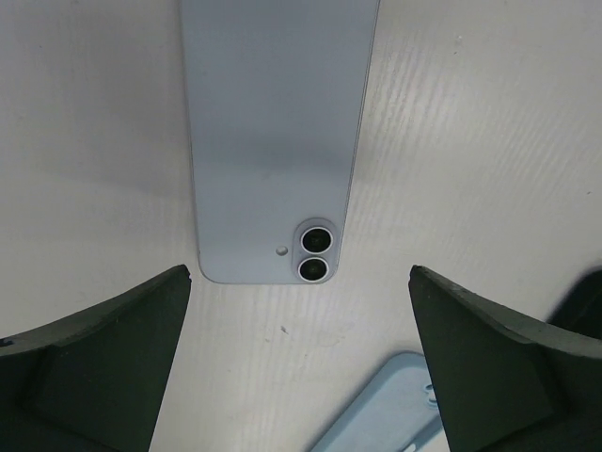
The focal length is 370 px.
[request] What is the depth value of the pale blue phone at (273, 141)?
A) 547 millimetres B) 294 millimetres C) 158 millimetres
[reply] C
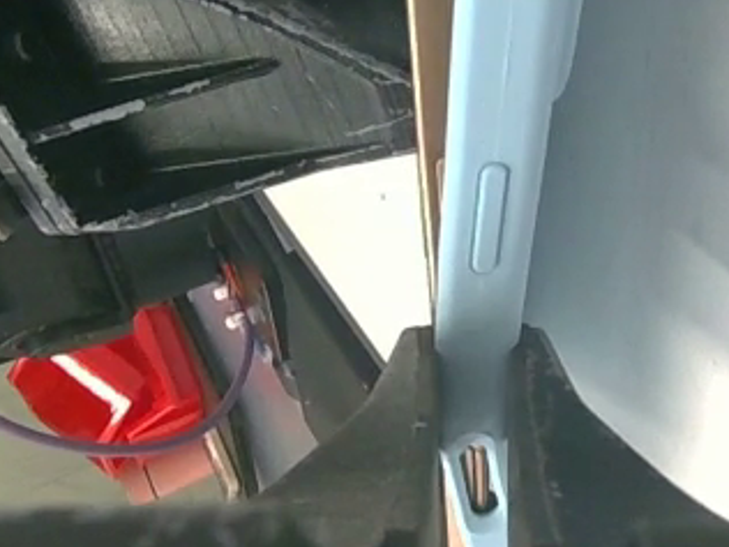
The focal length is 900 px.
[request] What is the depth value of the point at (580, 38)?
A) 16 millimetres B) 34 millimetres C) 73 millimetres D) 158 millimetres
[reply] D
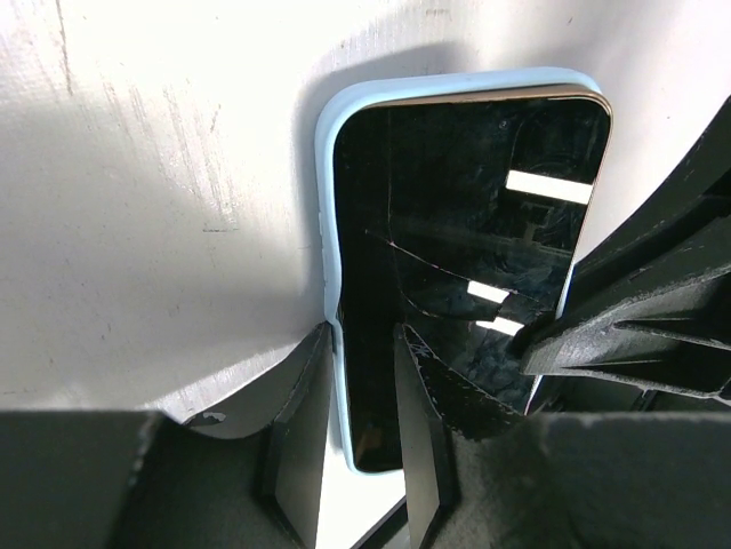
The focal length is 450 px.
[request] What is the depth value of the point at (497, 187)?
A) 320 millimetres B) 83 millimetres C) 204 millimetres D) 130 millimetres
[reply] D
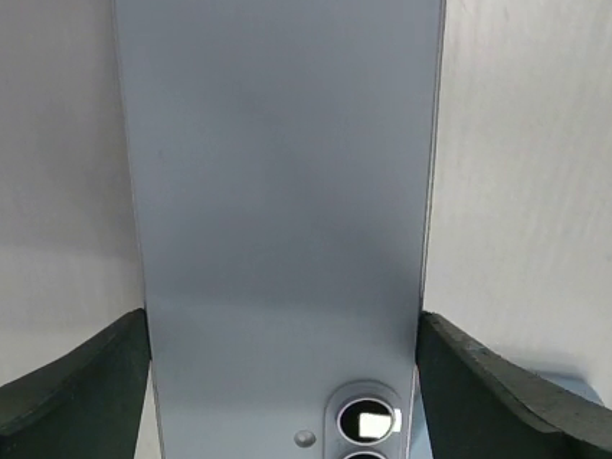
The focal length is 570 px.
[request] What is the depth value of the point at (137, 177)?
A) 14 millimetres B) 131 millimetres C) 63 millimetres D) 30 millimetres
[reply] B
